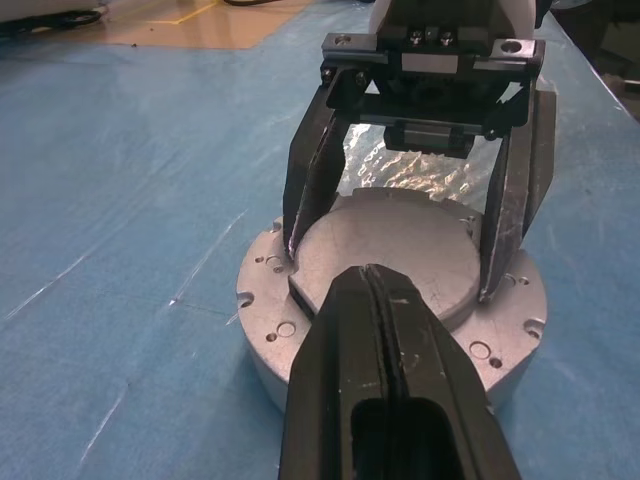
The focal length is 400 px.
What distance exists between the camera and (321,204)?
0.140 meters

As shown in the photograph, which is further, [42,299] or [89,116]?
[89,116]

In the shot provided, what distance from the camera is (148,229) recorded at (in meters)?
0.205

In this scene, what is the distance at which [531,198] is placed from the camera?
0.369 feet

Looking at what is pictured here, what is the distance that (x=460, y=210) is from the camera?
141mm

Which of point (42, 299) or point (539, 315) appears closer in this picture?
point (539, 315)

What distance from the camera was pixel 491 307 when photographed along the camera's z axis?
10.9 cm

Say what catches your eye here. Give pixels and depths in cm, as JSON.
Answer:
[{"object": "motor housing", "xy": [265, 365], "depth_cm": 10.4}]

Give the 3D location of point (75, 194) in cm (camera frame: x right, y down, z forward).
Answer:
(-15.0, -3.1, 23.3)

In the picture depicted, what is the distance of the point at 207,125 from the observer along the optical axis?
11.57 inches

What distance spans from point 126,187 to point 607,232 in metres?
0.269

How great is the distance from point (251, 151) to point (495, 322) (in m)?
0.201

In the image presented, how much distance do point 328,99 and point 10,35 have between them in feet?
2.062

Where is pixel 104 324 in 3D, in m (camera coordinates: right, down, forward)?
(-0.090, 0.033, 0.160)

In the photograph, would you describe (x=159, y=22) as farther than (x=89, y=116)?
Yes

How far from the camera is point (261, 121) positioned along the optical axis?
29.6 centimetres

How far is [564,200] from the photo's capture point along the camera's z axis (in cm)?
21.4

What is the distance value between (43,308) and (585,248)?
251mm
